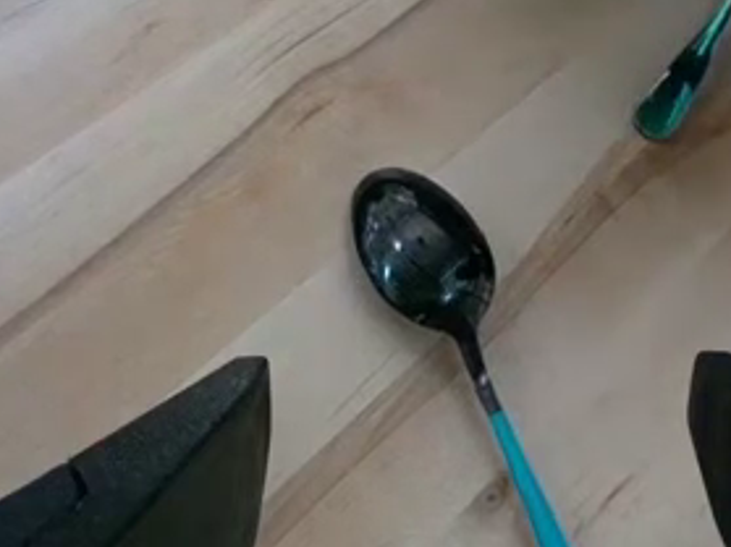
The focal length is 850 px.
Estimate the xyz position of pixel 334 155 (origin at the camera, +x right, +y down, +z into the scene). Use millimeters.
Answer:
(-11, -41, 297)

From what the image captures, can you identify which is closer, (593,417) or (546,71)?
(593,417)

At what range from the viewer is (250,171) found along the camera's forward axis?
0.29 meters

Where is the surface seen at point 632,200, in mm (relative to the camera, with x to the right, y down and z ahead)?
(99, -27, 310)

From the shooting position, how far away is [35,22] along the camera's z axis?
295 mm

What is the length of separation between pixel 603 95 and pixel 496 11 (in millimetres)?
53

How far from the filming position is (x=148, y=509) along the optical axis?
2.77 inches

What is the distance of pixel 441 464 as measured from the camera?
270mm

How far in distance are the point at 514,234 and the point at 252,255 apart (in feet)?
0.30

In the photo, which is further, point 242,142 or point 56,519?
point 242,142

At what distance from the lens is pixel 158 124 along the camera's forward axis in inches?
11.43

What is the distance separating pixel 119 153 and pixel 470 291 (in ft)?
0.41

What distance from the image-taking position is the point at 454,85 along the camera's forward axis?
0.31 meters

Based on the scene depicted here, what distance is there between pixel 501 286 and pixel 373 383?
0.186 feet

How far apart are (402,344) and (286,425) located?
0.04 metres

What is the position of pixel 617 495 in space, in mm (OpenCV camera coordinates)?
(82, 72, 276)

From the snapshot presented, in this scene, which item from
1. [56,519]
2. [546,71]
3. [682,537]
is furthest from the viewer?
[546,71]

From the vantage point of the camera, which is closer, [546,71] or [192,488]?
[192,488]

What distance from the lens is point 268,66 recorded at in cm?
30.3

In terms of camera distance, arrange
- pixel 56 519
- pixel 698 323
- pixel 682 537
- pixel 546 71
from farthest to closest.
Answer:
pixel 546 71 > pixel 698 323 > pixel 682 537 > pixel 56 519

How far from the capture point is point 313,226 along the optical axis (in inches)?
11.32

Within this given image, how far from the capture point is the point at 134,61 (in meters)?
0.30

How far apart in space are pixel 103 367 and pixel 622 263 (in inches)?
7.03
